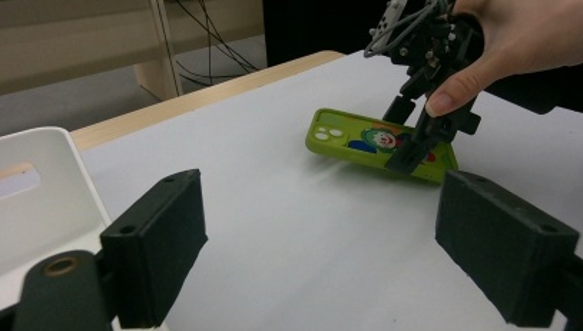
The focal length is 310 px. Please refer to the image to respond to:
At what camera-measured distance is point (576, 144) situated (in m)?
0.38

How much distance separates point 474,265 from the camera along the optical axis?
0.08m

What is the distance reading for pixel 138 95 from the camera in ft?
6.57

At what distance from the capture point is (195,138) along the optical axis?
0.38 m

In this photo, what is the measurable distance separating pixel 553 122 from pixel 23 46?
1688 mm

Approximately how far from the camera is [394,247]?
0.26 m

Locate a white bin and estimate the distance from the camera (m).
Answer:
(43, 201), 0.239 m

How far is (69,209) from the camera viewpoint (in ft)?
0.83

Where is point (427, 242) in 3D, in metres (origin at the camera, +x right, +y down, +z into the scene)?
(0.115, 0.065, 0.260)

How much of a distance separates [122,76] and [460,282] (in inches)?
98.83

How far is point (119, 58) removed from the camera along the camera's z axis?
1.47 metres

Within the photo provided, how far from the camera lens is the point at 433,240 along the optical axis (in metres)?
0.26

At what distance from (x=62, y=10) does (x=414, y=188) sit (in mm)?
1541

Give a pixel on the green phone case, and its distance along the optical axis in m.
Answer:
(357, 144), 0.315 m

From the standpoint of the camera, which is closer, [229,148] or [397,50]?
[397,50]

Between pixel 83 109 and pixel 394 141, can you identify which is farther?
pixel 83 109

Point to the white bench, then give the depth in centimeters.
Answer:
[280, 229], 27.0 centimeters

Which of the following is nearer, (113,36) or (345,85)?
(345,85)

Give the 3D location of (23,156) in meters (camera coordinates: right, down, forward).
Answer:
(-0.189, -0.006, 0.220)

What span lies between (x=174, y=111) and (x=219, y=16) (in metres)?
1.38
